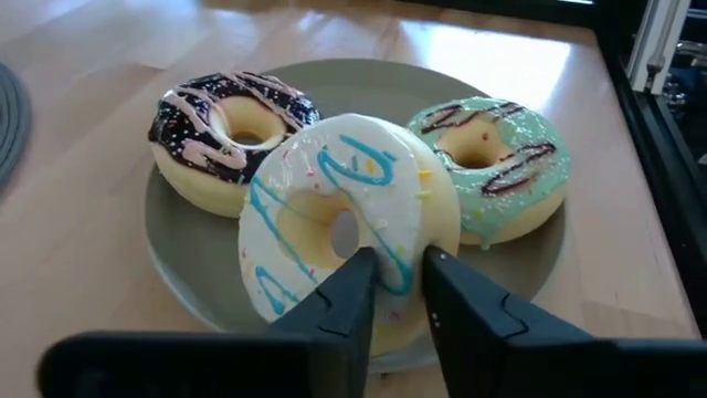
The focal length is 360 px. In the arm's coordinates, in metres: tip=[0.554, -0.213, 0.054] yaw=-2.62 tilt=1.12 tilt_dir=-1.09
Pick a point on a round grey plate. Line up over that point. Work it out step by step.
Round grey plate: pixel (379, 88)
Where the gripper would land: (389, 263)
Error right in the image ≈ 0.008 m (measured parallel to the ground, though from here the point appears left of the landing spot)
Error up in the image ≈ 0.167 m
Image right, in the arm's axes = (cos(yaw), sin(yaw)) = (cos(-2.62), sin(-2.62)) = (-0.867, -0.498)
Image up, in the arm's axes = (-sin(yaw), cos(yaw)) = (0.498, -0.867)
Move = error right * image right + error up * image up = 0.008 * (-0.867, -0.498) + 0.167 * (0.498, -0.867) = (0.076, -0.149) m
Goal = tip + move = (0.554, -0.213) + (0.076, -0.149) = (0.630, -0.362) m
Length of the move = sqrt(0.076^2 + (-0.149)^2) = 0.167 m
Lined up before moving (within 0.02 m)? 0.167 >= 0.02, so no
